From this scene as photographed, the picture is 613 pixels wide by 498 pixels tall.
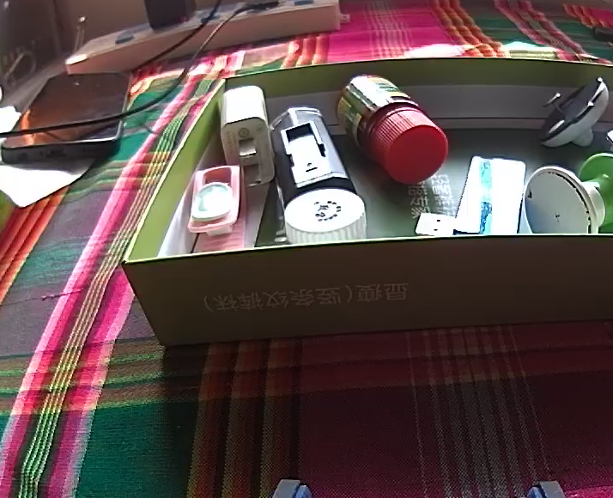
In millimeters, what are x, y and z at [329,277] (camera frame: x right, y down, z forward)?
(6, 8, 145)

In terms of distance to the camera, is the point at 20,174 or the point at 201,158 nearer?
the point at 201,158

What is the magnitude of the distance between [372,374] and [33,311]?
14.6 cm

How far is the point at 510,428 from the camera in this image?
12.6 cm

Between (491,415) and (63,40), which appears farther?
(63,40)

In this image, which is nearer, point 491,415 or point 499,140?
point 491,415

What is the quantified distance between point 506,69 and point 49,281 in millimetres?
233

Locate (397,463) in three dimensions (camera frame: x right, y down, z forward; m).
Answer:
(0.022, 0.054, 0.124)

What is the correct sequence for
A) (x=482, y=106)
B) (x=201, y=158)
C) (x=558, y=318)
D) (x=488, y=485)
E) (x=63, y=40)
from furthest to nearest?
1. (x=63, y=40)
2. (x=482, y=106)
3. (x=201, y=158)
4. (x=558, y=318)
5. (x=488, y=485)

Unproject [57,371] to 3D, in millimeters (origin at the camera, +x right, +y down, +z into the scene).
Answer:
(-91, 38, 173)

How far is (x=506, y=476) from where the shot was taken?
0.116 m

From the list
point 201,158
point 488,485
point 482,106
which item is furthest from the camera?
point 482,106

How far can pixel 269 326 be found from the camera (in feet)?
0.522

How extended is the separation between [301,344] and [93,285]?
0.099 m

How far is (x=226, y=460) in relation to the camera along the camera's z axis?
0.134 metres

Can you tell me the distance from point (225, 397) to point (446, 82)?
18.5cm

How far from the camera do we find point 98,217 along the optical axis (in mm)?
246

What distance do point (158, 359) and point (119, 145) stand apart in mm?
182

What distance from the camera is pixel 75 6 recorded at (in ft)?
1.947

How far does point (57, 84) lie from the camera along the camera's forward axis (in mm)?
371

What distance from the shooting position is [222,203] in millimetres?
187

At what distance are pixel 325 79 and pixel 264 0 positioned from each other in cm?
25.6

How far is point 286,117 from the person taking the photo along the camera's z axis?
0.237 m
